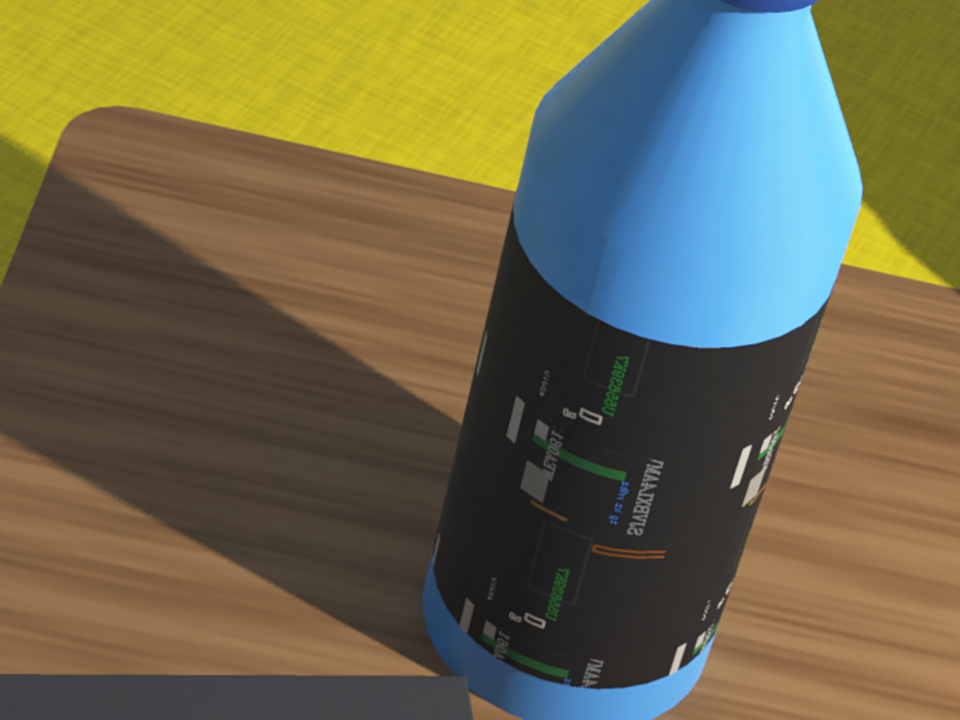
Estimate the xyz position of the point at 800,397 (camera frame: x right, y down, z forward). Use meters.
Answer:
(0.083, 0.010, 0.752)

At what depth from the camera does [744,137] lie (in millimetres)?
557

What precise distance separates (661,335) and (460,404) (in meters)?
0.160

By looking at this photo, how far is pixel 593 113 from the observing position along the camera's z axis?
568mm

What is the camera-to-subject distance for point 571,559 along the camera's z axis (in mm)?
622

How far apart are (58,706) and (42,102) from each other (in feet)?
0.795

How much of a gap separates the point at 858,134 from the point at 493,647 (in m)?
0.252

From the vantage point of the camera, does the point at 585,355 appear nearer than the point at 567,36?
Yes

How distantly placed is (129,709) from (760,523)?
0.619 ft

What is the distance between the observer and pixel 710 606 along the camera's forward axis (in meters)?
0.647

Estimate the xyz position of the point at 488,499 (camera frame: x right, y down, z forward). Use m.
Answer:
(0.002, 0.030, 0.628)

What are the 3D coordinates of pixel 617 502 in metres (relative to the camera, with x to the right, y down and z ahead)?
(0.029, 0.030, 0.608)

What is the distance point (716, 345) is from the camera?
578 millimetres

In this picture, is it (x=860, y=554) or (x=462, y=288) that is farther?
(x=462, y=288)

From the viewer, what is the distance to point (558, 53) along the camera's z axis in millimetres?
842

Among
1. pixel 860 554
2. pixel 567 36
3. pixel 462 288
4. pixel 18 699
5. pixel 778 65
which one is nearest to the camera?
pixel 778 65

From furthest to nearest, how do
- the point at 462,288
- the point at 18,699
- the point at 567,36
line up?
1. the point at 567,36
2. the point at 462,288
3. the point at 18,699

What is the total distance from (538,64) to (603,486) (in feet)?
0.841

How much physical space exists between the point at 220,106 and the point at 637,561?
235mm

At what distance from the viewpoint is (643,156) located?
560mm

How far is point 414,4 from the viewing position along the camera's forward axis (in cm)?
84.7

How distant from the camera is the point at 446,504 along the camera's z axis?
2.147ft

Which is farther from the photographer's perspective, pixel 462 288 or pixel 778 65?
pixel 462 288
